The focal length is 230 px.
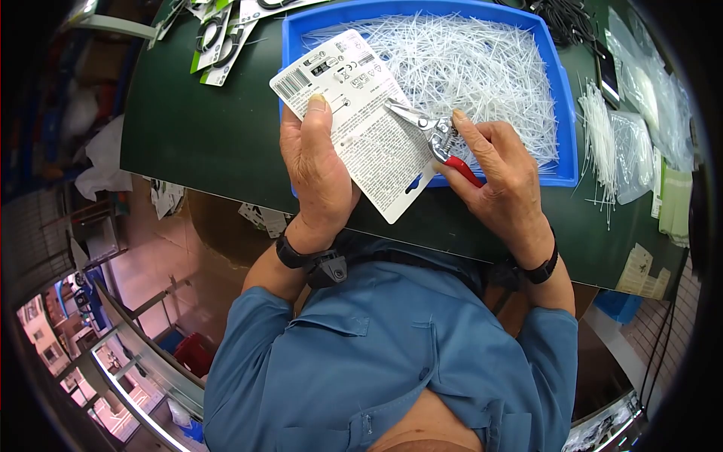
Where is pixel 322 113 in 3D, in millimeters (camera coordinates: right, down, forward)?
(-24, -85, 164)

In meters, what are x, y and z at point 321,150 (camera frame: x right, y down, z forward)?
(-0.025, -0.056, 0.169)

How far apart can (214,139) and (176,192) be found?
784mm

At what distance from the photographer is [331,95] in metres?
0.175

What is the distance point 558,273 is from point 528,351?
11.2 cm

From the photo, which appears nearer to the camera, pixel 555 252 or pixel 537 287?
pixel 555 252

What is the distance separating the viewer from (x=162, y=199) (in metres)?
0.876

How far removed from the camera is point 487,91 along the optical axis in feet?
0.749

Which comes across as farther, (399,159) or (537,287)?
(537,287)

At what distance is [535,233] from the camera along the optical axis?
0.196 metres

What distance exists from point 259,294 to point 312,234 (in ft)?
0.465

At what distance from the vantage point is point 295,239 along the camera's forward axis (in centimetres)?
23.8

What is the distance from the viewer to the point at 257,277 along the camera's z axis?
0.307 m

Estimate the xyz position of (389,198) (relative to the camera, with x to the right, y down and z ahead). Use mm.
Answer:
(35, -24, 226)

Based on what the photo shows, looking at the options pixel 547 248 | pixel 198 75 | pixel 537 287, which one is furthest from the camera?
pixel 198 75

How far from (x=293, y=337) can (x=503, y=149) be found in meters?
0.279

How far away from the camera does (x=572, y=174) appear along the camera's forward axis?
22.0cm

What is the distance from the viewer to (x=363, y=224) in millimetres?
333

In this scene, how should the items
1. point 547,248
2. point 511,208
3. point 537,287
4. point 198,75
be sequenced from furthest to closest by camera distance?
point 198,75
point 537,287
point 547,248
point 511,208

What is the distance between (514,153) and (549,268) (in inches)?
6.46

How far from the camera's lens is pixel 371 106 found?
192mm

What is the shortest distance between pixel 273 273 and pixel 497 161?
0.290m
